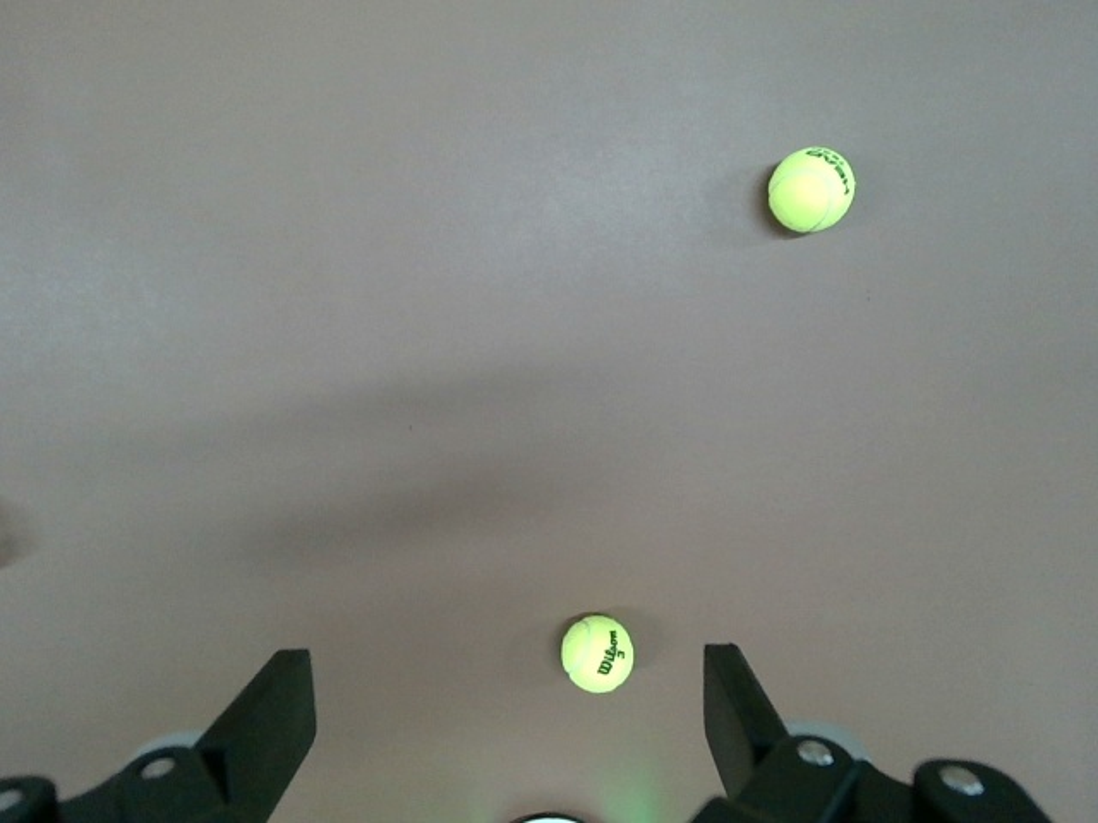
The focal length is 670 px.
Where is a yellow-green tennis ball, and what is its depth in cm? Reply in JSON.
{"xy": [814, 179], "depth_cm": 52.3}
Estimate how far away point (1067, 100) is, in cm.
56.3
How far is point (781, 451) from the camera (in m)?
0.62
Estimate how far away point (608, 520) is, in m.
0.63
